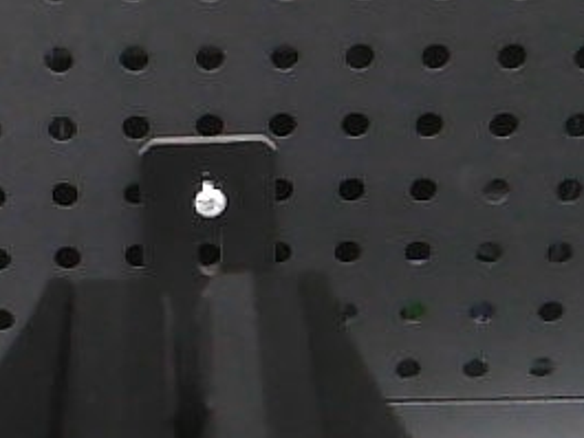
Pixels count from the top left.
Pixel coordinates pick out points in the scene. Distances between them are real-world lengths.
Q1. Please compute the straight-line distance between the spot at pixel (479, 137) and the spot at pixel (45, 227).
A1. Around 0.097 m, point to point.

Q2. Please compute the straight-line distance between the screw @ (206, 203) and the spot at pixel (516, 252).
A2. Around 0.072 m, point to point.

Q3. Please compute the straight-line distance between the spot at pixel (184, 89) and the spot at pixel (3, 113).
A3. Around 0.039 m, point to point.

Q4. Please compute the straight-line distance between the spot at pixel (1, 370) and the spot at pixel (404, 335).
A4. Around 0.179 m, point to point.

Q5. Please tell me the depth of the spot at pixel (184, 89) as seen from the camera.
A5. Looks like 0.227 m.

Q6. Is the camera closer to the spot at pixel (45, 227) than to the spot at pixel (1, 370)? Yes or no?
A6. No.

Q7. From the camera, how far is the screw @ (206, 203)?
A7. The camera is 0.237 m from the screw @ (206, 203).

